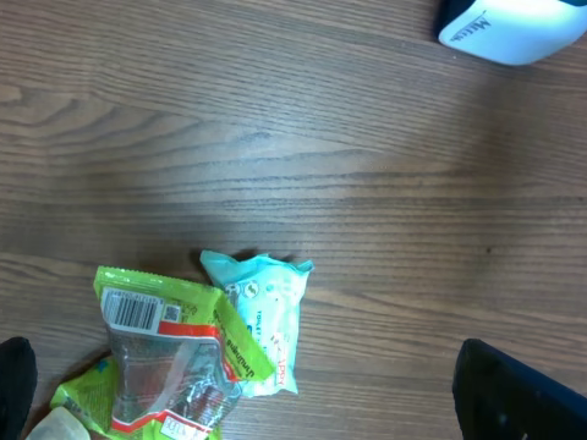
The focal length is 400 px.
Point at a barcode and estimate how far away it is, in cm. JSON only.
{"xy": [132, 309], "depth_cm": 24.5}
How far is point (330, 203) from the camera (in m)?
0.330
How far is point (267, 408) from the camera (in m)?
0.342
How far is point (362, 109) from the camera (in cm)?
32.5
